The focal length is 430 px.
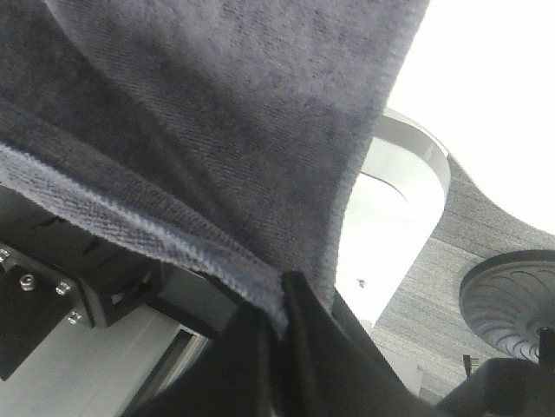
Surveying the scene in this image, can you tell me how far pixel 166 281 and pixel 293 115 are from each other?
0.261 metres

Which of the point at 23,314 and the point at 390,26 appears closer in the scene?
the point at 390,26

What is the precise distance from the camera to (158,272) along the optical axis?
359 millimetres

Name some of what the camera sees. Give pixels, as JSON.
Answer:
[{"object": "towel", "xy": [218, 114]}]

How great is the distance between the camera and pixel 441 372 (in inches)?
52.95

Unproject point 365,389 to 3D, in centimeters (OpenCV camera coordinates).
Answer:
(1.3, 3.0, 6.7)

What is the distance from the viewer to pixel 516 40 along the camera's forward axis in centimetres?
12.3

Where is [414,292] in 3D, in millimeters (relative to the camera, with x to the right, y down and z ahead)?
(352, 253, 1119)

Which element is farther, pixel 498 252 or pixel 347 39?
pixel 498 252

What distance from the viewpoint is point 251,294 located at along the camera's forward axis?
3.92 inches

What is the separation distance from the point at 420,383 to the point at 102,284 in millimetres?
1369

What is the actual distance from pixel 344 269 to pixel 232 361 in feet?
1.324

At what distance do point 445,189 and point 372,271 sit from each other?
12.4 cm

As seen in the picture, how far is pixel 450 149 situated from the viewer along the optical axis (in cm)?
15.4

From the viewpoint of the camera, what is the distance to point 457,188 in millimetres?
847

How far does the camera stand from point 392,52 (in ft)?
0.448

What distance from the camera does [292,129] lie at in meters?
0.154

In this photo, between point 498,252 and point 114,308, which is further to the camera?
point 498,252
